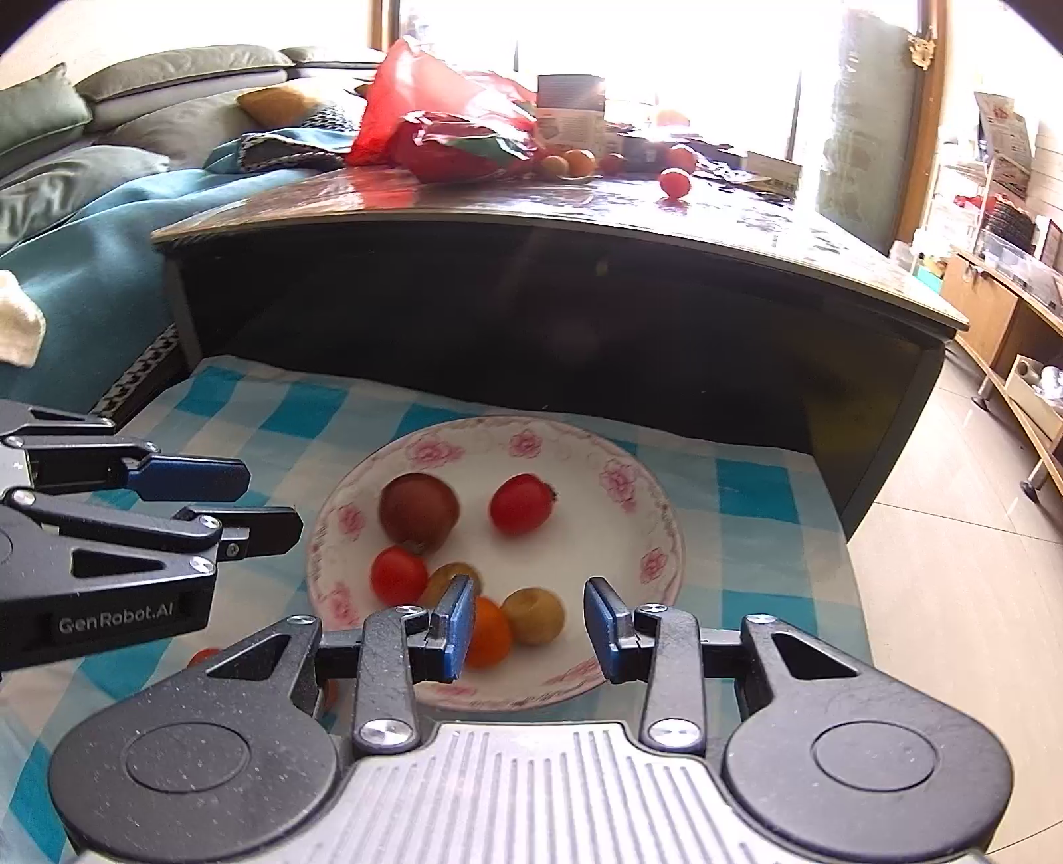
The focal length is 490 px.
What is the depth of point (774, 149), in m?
1.879
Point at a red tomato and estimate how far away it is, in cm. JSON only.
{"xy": [675, 183], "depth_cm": 35.4}
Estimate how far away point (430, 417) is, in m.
0.350
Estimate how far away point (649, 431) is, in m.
0.343
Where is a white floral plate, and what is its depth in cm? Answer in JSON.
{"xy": [632, 526], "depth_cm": 25.3}
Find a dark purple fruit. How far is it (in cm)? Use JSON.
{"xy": [419, 509], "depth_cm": 23.4}
